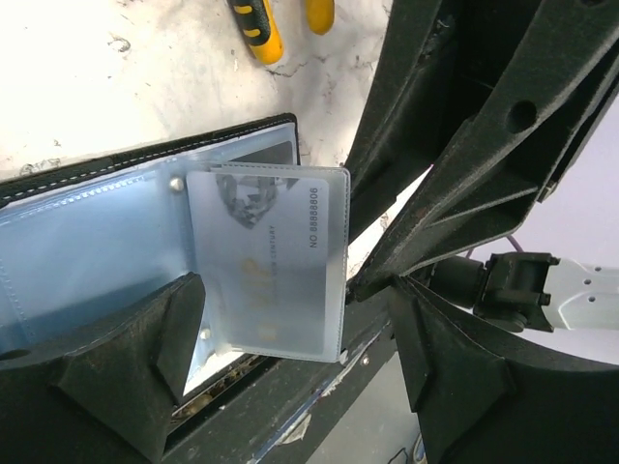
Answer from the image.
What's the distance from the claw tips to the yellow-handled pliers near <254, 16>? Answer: 10.4 centimetres
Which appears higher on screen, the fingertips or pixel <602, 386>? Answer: the fingertips
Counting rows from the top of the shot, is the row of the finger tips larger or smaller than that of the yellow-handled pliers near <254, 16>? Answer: larger
